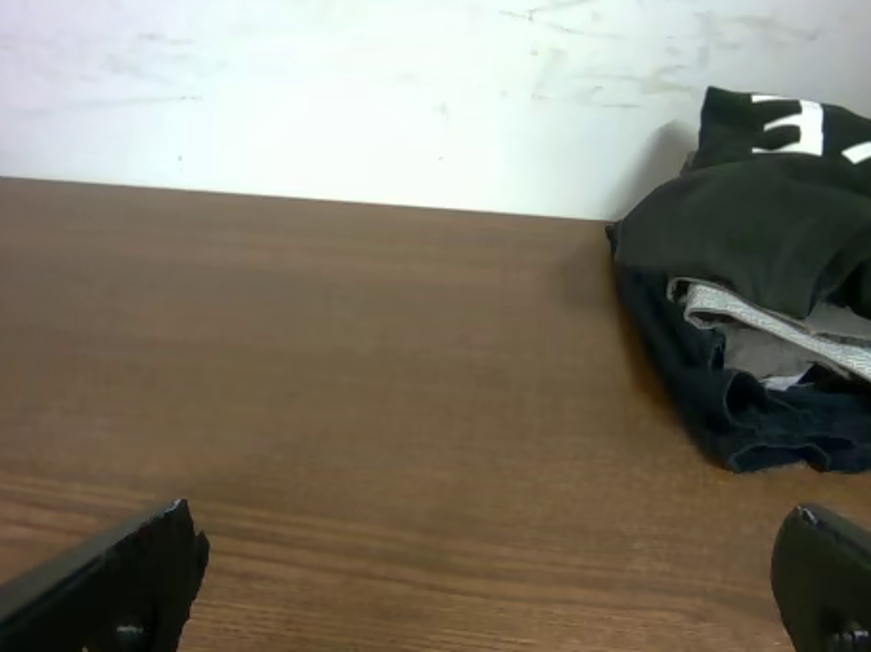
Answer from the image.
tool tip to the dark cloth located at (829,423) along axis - 21 centimetres.
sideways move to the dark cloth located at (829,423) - Right 19 centimetres.
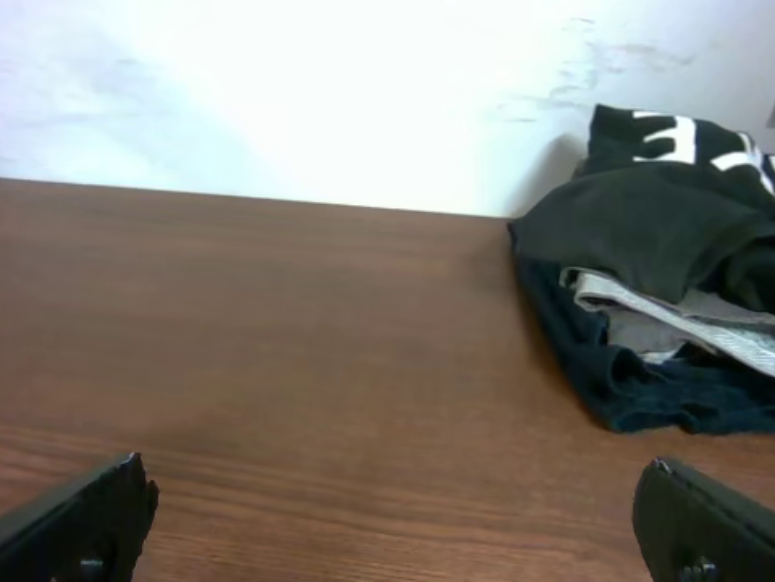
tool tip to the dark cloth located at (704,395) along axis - 21 centimetres.
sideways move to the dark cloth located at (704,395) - Right 20 centimetres.
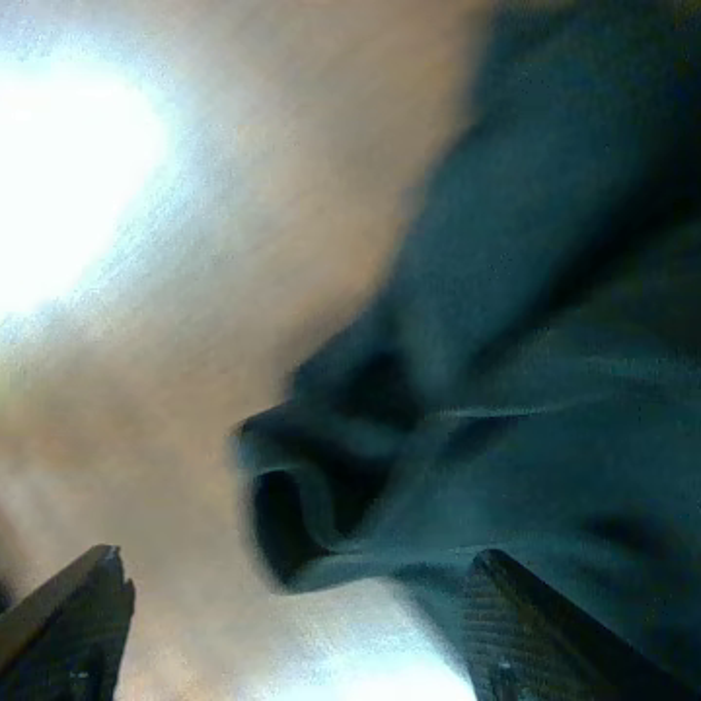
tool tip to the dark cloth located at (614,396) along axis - 7 centimetres.
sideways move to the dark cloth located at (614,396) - Right 8 centimetres.
